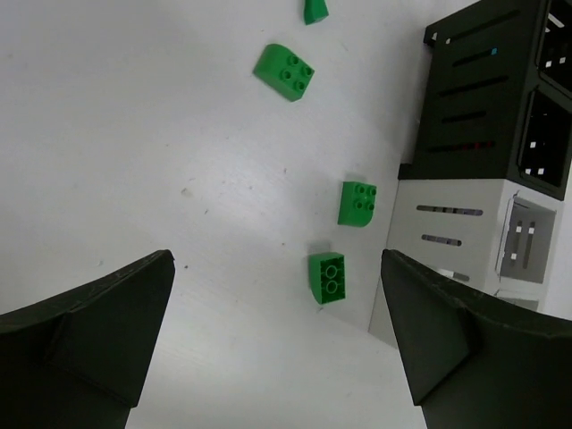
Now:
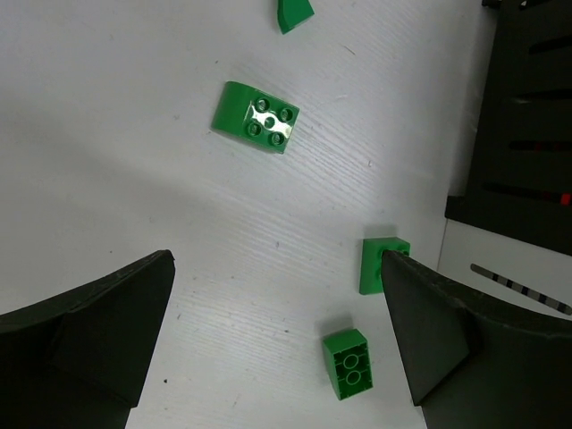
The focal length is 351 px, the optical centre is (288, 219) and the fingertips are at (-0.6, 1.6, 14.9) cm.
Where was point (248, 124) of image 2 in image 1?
[282, 70]
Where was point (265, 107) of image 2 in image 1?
[295, 62]
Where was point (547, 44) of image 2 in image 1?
[462, 61]
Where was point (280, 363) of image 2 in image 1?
[275, 271]
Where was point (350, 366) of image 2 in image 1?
[330, 276]
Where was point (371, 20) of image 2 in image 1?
[359, 32]
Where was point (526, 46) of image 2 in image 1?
[451, 63]
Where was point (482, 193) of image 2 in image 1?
[424, 156]
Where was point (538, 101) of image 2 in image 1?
[458, 93]
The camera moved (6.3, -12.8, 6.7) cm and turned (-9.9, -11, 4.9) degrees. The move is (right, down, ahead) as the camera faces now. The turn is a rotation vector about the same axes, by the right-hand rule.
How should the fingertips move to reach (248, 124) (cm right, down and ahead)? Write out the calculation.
Match in image 1: (282, 70)
Lens distortion: small
With the camera's turn undone = (282, 70) rotated by (9.9, 11, -4.9) degrees = (336, -12)
Parallax in y = -12 - 124 = -136 px
Pixels from centre = -12 - 219 = -231 px
Depth = (focal length * move down - pixels from centre * move ahead) / parallax = (351 * (-12.8) - (-231) * 6.7) / (-136) = (-4492.8 - (-1547.7)) / (-136) = -2945.1 / (-136) = 21.7 cm
Right of the camera = (x - centre x) * depth / focal length = (248 - 288) * 21.7 / 351 = -2.5 cm
Down from the camera = (y - centre y) * depth / focal length = (124 - 219) * 21.7 / 351 = -5.9 cm
Offset = (right, down, depth) - fingertips = (-2.5, -5.9, 21.7) - (-0.6, 1.6, 14.9) = (-1.9, -7.5, 6.8) cm
Between the fingers? no
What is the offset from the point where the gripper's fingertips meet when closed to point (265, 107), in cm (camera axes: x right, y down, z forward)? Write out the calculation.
Match in image 1: (295, 62)
Lens distortion: small
With the camera's turn undone = (295, 62) rotated by (9.9, 11, -4.9) degrees = (350, -25)
Parallax in y = -25 - 107 = -132 px
Pixels from centre = -25 - 219 = -244 px
Depth = (focal length * move down - pixels from centre * move ahead) / parallax = (351 * (-12.8) - (-244) * 6.7) / (-132) = (-4492.8 - (-1634.8)) / (-132) = -2858 / (-132) = 21.7 cm
Right of the camera = (x - centre x) * depth / focal length = (265 - 288) * 21.7 / 351 = -1.4 cm
Down from the camera = (y - centre y) * depth / focal length = (107 - 219) * 21.7 / 351 = -6.9 cm
Offset = (right, down, depth) - fingertips = (-1.4, -6.9, 21.7) - (-0.6, 1.6, 14.9) = (-0.8, -8.5, 6.8) cm
Between the fingers? no
